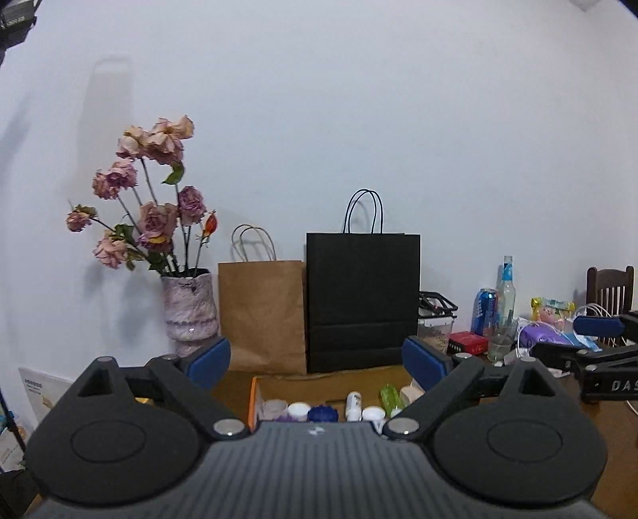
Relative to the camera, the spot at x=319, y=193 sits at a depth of 719 mm.
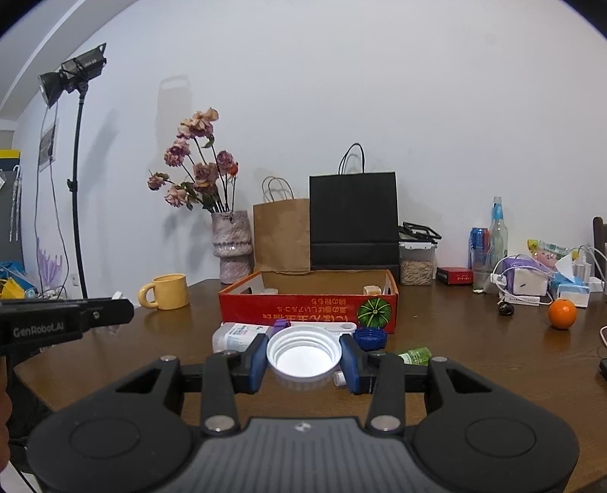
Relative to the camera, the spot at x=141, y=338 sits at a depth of 483 mm.
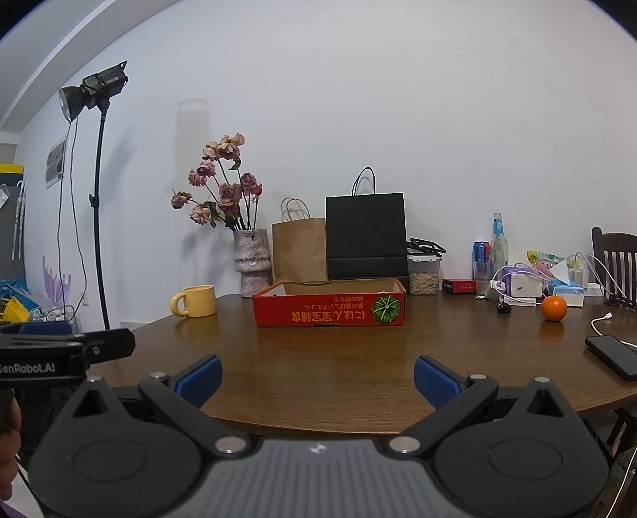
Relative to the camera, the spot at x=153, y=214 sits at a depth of 1220 mm.
